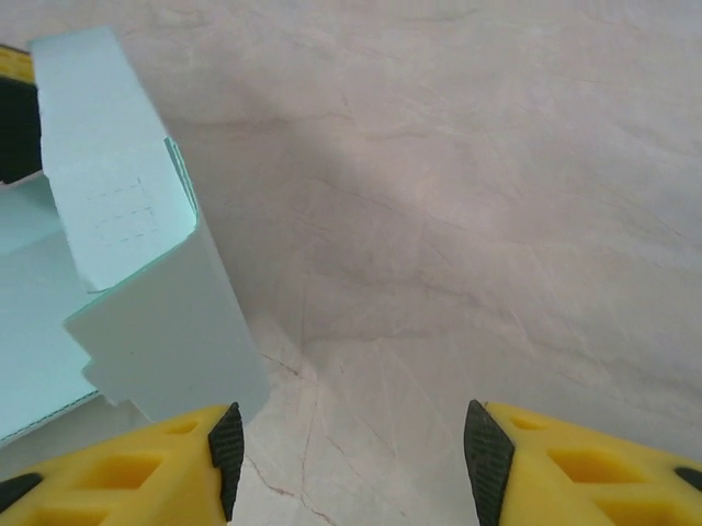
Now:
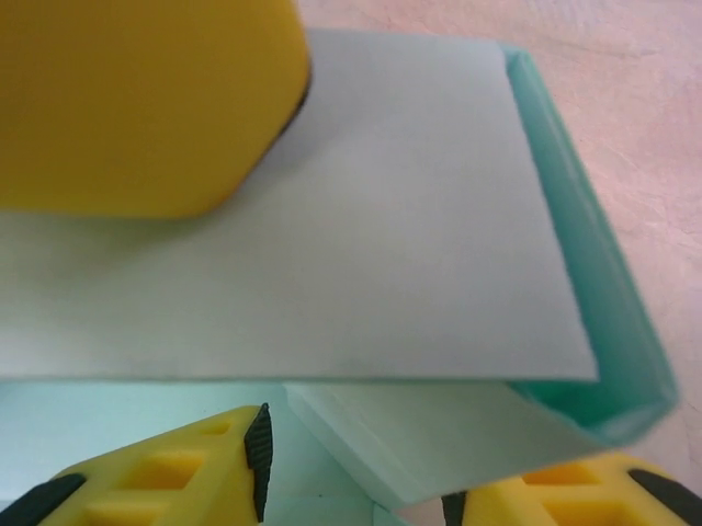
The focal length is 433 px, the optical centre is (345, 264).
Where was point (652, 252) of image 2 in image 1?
[432, 143]
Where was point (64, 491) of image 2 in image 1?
on the gripper
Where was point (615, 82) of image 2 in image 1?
[441, 40]
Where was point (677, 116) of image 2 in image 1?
[477, 55]
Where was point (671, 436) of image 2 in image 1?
[414, 230]
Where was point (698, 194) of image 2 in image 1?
[473, 103]
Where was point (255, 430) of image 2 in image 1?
on the gripper
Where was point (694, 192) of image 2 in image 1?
[471, 102]
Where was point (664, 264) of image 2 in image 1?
[437, 148]
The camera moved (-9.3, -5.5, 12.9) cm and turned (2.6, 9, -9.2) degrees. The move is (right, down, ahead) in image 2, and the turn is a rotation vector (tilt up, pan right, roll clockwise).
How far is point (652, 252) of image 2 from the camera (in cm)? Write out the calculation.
Match in image 1: (432, 143)
Lens distortion: small
Without the rotation = (432, 143) rotated by (-2.6, -9, 9.2) degrees = (379, 176)
Parallax in x = 379 - 652 = -273 px
Pixels from centre = 379 - 345 = 34 px
Depth = (focal length * move right - pixels from centre * move ahead) / parallax = (433 * (-9.3) - 34 * 12.9) / (-273) = (-4026.9 - 438.6) / (-273) = -4465.5 / (-273) = 16.4 cm
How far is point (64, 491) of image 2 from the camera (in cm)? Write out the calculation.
Match in image 1: it moves with the camera, so can't triangulate
Depth: about 5.8 cm
